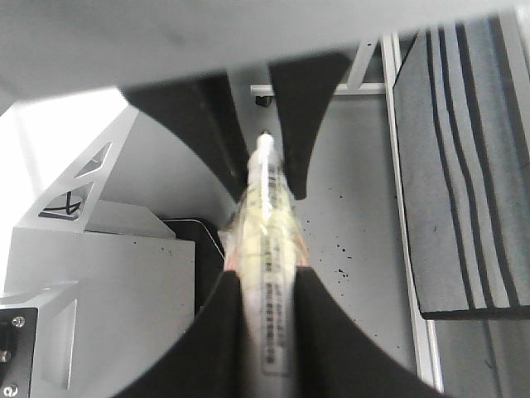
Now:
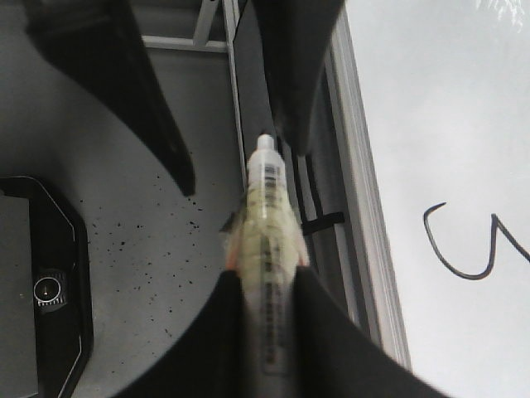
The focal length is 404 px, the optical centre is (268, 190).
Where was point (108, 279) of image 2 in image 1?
hidden
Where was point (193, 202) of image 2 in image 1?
[342, 249]
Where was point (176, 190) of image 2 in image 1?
[326, 236]
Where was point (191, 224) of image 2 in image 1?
[340, 272]
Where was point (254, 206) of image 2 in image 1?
moved
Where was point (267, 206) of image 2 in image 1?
moved
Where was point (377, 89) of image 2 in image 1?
out of view
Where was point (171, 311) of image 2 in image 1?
hidden
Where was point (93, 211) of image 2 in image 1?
hidden
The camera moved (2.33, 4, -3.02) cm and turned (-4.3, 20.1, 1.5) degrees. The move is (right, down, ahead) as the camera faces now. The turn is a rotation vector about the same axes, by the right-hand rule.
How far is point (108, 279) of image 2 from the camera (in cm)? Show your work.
In image 1: hidden, so can't triangulate
Depth by eye ≈ 100.5 cm
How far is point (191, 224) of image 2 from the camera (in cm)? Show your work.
In image 1: (340, 272)
Lens distortion: small
Corrected for the turn = (340, 272) rotated by (4.3, -20.1, -1.5) degrees = (198, 240)
Disparity in y = 240 - 224 = 16 px
Pixels from centre = 240 - 190 = 50 px
Depth = (focal length · move down - pixels from centre · move ahead) / disparity = (404 · 4 - 50 · (-3.02)) / 16 = (1616 - (-151)) / 16 = 1767 / 16 = 110.4 cm
